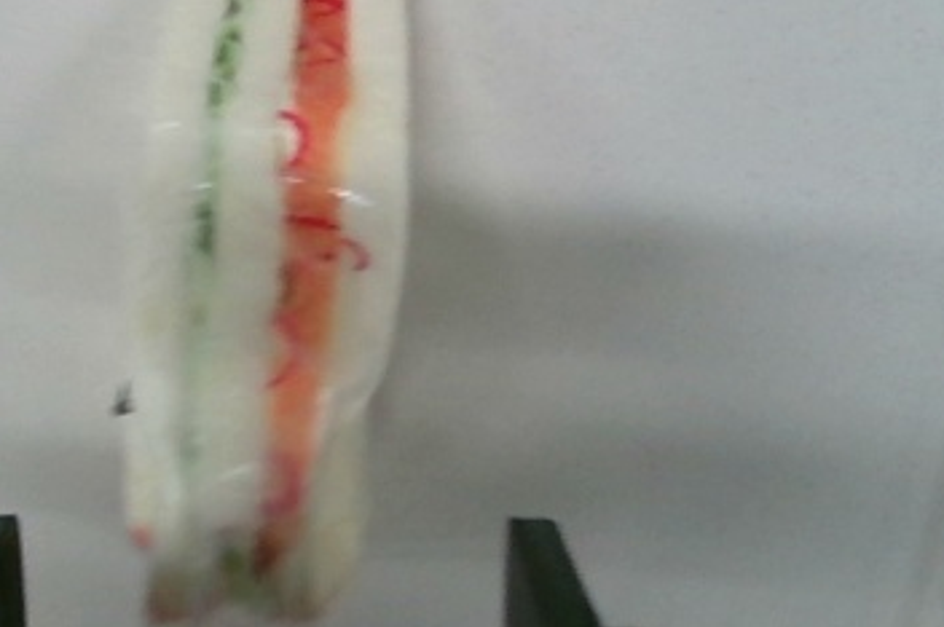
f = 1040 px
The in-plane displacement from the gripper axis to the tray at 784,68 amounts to 0.118 m to the right and 0.073 m up.
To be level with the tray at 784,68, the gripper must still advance 0.098 m.
